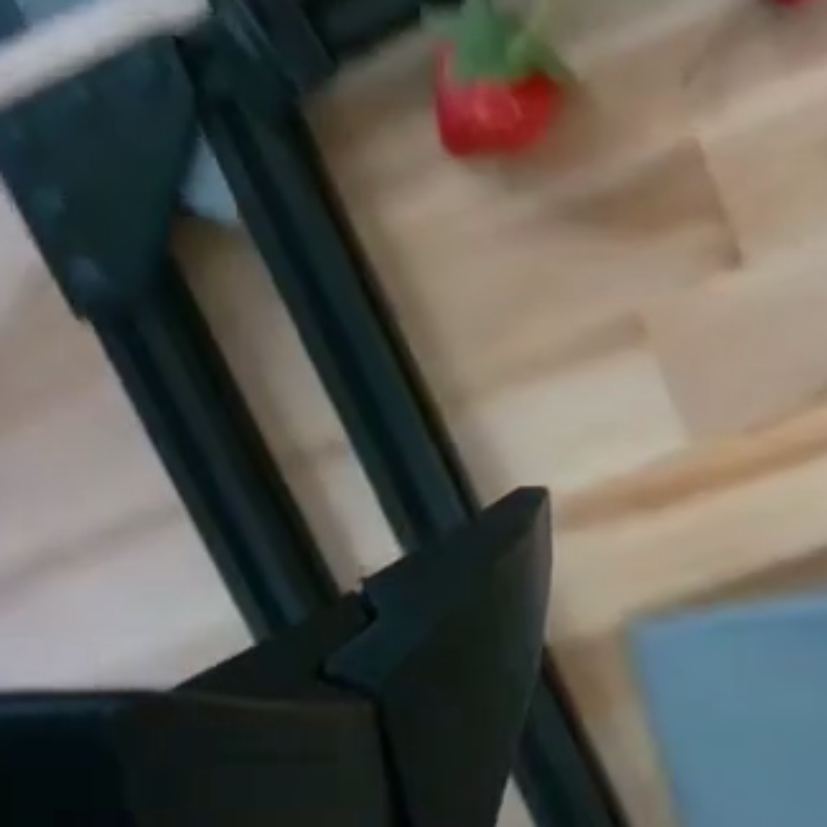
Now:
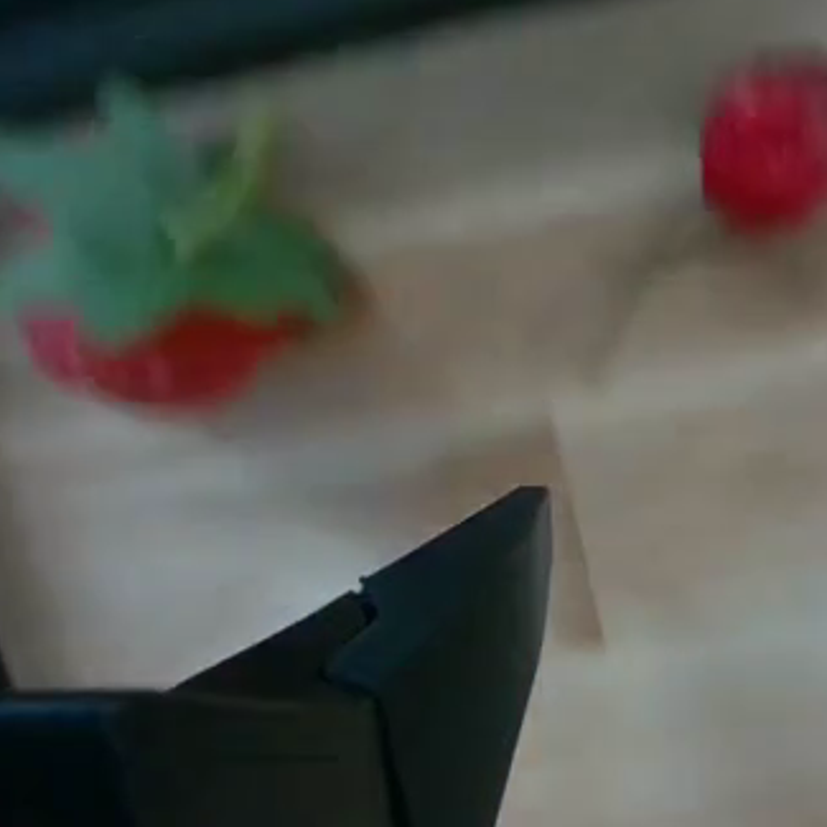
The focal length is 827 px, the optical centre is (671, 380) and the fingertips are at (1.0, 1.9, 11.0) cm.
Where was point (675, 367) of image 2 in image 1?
[758, 94]
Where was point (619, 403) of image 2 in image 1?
[731, 121]
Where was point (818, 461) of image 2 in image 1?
out of view
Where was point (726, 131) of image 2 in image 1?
out of view
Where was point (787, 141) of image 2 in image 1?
out of view
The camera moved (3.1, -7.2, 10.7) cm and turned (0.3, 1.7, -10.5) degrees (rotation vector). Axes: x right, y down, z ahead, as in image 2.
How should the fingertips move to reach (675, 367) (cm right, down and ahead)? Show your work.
Match in image 1: (758, 94)
Lens distortion: small
Corrected for the turn = (758, 94) rotated by (-0.3, -1.7, 10.5) degrees = (783, 118)
Shift in y = 118 - 367 = -249 px
Pixels from centre = 118 - 380 = -262 px
Depth = (focal length * move down - pixels from centre * move ahead) / shift = (827 * (-7.2) - (-262) * 10.7) / (-249) = (-5954.4 - (-2803.4)) / (-249) = -3151 / (-249) = 12.7 cm
Right of the camera = (x - centre x) * depth / focal length = (675 - 671) * 12.7 / 827 = 0.1 cm
Down from the camera = (y - centre y) * depth / focal length = (367 - 380) * 12.7 / 827 = -0.2 cm
Offset = (right, down, depth) - fingertips = (0.1, -0.2, 12.7) - (1.0, 1.9, 11.0) = (-0.9, -2.1, 1.7) cm
Between the fingers? no
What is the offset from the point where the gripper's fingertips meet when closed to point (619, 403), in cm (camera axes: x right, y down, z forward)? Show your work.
Match in image 1: (731, 121)
Lens distortion: small
Corrected for the turn = (731, 121) rotated by (-0.3, -1.7, 10.5) degrees = (752, 139)
Shift in y = 139 - 403 = -264 px
Pixels from centre = 139 - 380 = -241 px
Depth = (focal length * move down - pixels from centre * move ahead) / shift = (827 * (-7.2) - (-241) * 10.7) / (-264) = (-5954.4 - (-2578.7)) / (-264) = -3375.7 / (-264) = 12.8 cm
Right of the camera = (x - centre x) * depth / focal length = (619 - 671) * 12.8 / 827 = -0.8 cm
Down from the camera = (y - centre y) * depth / focal length = (403 - 380) * 12.8 / 827 = 0.4 cm
Offset = (right, down, depth) - fingertips = (-0.8, 0.4, 12.8) - (1.0, 1.9, 11.0) = (-1.8, -1.5, 1.8) cm
Between the fingers? no
